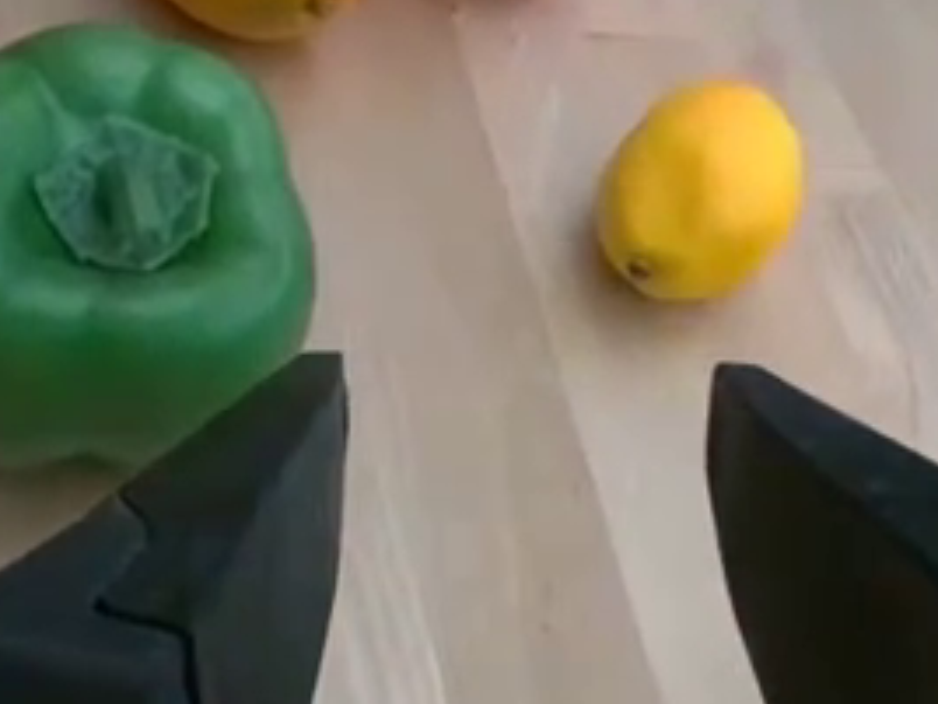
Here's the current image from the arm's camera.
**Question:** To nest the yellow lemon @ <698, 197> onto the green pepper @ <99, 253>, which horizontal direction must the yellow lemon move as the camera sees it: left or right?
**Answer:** left

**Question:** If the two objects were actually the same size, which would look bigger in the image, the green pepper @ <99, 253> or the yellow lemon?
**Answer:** the green pepper

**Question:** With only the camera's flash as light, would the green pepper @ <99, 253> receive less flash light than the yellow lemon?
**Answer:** no

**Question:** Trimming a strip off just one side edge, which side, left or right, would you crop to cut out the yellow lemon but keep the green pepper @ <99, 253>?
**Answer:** right

